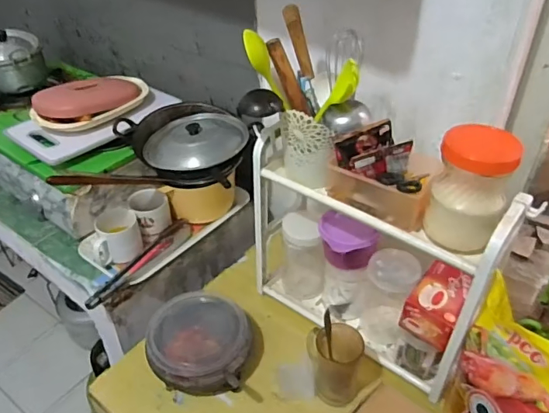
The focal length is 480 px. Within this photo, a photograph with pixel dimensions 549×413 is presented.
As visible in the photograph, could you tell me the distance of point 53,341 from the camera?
1.812 m

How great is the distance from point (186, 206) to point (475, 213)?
0.657 m

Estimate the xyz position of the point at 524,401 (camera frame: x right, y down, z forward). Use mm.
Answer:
(327, 255, 630)

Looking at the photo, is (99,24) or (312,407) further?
(99,24)

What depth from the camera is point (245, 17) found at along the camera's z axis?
39.56 inches

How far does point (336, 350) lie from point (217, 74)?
2.296 ft

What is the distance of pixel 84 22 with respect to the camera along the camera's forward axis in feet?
4.667

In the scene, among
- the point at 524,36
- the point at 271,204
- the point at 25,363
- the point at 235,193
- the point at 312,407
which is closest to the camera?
the point at 524,36

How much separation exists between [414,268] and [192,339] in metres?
0.424

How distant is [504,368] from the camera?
0.678 meters

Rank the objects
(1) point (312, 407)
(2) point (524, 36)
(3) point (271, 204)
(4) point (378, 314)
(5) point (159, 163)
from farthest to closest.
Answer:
1. (3) point (271, 204)
2. (5) point (159, 163)
3. (4) point (378, 314)
4. (1) point (312, 407)
5. (2) point (524, 36)

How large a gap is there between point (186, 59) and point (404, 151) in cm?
74.0

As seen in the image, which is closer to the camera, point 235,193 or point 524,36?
point 524,36

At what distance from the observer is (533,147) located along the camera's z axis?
0.848 meters

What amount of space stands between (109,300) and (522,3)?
869 millimetres

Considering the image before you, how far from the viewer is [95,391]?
888 millimetres

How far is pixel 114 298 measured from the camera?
0.963m

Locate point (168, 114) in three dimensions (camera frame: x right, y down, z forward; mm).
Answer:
(-249, -216, 1128)

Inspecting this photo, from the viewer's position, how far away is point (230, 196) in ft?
3.732

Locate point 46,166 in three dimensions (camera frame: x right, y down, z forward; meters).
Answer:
(-0.485, -0.085, 1.021)

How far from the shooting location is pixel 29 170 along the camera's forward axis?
3.558ft

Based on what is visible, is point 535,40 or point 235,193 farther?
point 235,193

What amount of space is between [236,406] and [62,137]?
68.2cm
